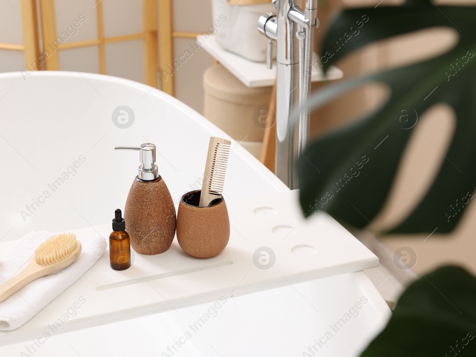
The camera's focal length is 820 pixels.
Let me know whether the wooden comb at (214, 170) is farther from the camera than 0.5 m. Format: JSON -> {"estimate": true}
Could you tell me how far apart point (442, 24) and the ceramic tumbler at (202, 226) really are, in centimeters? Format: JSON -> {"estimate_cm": 65.0}
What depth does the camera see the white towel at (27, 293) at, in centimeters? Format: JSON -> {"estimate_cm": 118.7}
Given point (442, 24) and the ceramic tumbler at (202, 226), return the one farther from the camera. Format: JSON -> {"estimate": "ceramic tumbler at (202, 226)"}
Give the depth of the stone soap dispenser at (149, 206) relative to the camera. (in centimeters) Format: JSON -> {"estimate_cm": 123.7}
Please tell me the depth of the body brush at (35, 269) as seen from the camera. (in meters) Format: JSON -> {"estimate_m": 1.223}
